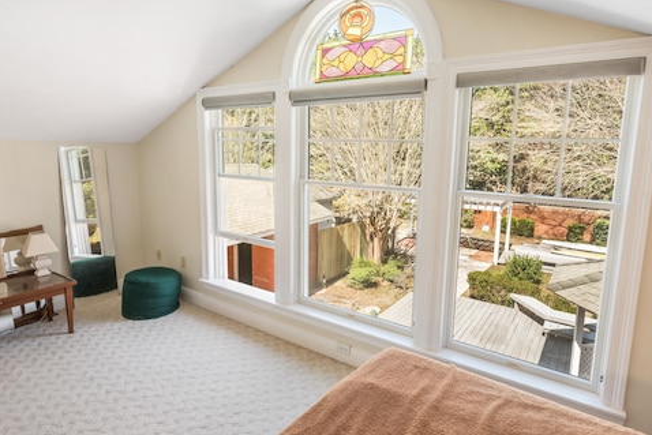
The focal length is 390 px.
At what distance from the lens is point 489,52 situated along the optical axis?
2.08m

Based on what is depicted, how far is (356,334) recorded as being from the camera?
2.76 metres

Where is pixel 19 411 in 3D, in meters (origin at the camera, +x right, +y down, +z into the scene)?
(-1.78, 1.12, 2.29)

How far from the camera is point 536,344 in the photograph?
7.58ft

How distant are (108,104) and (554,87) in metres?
3.20

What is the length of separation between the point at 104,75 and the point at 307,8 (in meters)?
1.53

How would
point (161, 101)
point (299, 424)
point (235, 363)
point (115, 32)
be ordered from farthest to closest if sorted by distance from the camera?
point (161, 101)
point (235, 363)
point (115, 32)
point (299, 424)

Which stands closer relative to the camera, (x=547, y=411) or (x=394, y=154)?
(x=547, y=411)

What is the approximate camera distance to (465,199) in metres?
2.35

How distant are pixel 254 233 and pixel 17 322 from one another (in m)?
2.07

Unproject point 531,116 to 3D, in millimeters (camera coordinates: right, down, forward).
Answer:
(1125, -557, 2107)

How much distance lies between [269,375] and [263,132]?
187cm

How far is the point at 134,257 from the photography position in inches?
166

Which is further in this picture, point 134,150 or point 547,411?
point 134,150

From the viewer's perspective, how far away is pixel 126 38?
2409mm

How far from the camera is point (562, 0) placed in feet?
5.17

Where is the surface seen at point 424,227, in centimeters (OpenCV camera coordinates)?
(62, 6, 243)

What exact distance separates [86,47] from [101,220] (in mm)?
2022

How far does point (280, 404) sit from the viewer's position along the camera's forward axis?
241 cm

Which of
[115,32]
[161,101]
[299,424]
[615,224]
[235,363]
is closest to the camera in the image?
[299,424]

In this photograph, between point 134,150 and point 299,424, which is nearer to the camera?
point 299,424

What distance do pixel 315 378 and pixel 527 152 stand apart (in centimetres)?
194

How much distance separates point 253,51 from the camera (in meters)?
3.05
